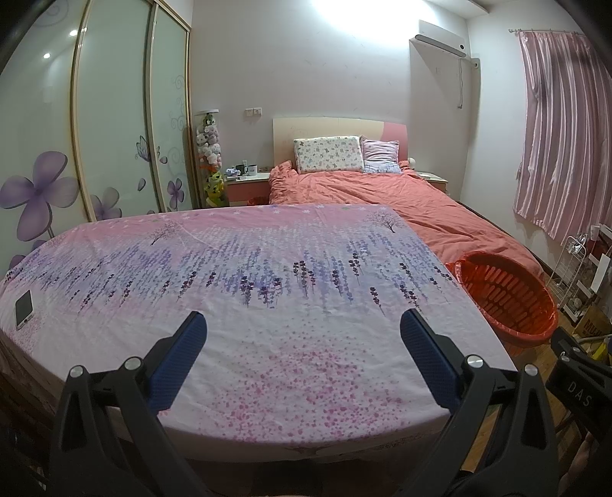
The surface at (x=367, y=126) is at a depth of 219.2 cm.
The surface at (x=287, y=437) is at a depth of 15.9 cm.
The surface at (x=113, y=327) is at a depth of 24.8 cm.
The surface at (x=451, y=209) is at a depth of 140.3 cm.
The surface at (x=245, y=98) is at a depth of 198.5 cm.
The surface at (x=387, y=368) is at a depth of 22.3 cm.
